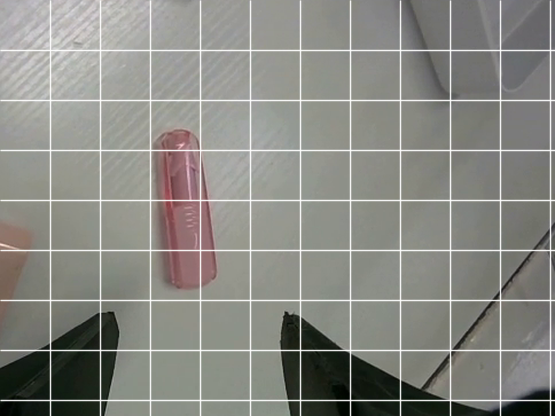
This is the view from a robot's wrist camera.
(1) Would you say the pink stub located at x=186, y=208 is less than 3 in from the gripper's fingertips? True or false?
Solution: False.
